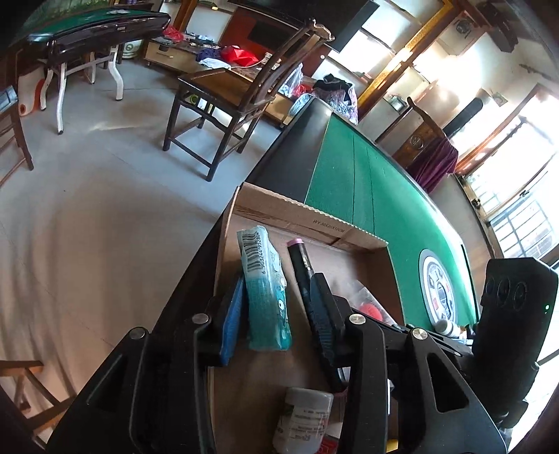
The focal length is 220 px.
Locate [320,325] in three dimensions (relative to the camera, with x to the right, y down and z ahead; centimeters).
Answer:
(1.9, 4.2, 8.5)

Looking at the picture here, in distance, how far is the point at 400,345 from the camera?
0.064m

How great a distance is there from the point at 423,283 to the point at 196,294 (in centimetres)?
39.7

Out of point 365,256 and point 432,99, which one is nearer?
point 365,256

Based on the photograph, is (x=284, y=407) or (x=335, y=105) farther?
(x=335, y=105)

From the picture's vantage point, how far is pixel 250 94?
79.1cm

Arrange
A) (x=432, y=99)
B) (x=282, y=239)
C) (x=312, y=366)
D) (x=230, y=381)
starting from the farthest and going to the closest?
(x=432, y=99), (x=282, y=239), (x=312, y=366), (x=230, y=381)

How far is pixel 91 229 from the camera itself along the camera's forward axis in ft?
2.319

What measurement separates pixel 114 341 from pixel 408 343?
2.986 feet

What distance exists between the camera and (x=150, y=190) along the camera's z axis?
966 mm

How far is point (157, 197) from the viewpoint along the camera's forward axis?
0.966 m

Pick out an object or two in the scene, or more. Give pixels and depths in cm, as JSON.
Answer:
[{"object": "pen", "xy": [299, 265], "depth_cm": 16.1}]

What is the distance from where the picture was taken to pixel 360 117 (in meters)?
1.833

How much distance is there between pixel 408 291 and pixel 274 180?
277 millimetres

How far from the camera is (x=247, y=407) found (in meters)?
0.112

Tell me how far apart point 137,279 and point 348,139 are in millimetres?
902

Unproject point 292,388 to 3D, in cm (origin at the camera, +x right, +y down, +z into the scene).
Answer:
(1.1, 11.4, 12.3)

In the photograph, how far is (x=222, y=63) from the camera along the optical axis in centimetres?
134.2
